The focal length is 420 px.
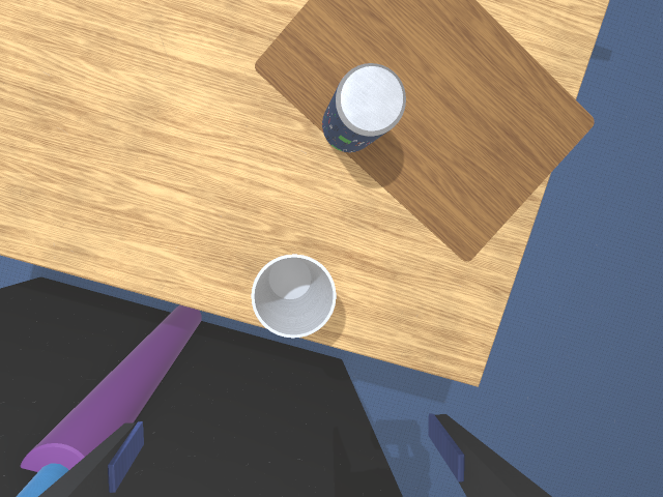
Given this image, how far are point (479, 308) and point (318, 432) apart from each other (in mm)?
435

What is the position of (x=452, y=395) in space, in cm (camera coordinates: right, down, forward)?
(37.7, 46.4, 138.0)

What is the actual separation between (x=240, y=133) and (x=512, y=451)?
4.603ft

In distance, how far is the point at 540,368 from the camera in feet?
4.625

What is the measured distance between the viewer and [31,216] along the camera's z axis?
18.60 inches

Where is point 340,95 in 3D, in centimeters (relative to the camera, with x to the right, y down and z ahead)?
(0.7, -14.1, 38.9)

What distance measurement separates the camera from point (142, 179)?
486mm

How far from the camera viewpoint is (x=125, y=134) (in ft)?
1.571

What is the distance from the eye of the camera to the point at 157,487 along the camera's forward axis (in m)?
0.527

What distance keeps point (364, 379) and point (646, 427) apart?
948mm

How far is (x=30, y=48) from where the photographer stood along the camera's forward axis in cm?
45.6

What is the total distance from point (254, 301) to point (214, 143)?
209mm

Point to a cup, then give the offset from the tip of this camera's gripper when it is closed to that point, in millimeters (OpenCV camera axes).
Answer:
(293, 295), offset (-34, 3, 391)

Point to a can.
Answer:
(364, 107)

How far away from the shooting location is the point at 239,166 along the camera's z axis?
500 millimetres

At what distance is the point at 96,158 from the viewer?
477mm
